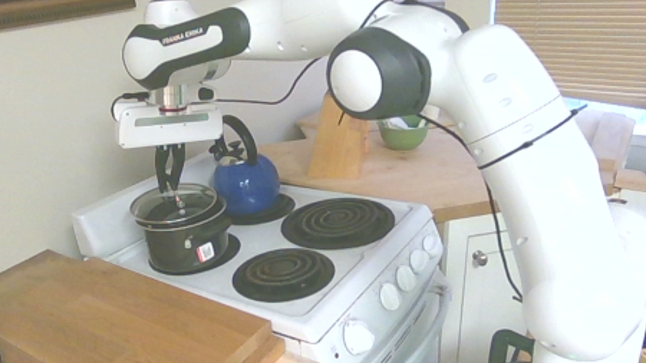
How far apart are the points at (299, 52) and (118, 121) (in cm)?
39.2
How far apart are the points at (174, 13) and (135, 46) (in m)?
0.127
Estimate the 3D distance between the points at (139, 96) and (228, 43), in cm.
30.7
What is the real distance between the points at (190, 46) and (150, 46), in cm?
7.7
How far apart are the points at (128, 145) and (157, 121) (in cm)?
6.7
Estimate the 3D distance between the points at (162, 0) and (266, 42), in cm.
28.4
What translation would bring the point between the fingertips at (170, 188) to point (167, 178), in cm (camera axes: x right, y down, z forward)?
-0.1, -1.8, -2.3
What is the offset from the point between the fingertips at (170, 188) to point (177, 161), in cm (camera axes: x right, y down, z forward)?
1.8, -5.1, -2.6
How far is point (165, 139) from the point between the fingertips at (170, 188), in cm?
10.7
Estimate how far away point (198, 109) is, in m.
1.054
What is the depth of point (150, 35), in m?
0.842
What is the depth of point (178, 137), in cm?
106.1
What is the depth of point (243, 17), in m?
0.750
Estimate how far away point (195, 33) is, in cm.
78.9
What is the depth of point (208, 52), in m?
0.786
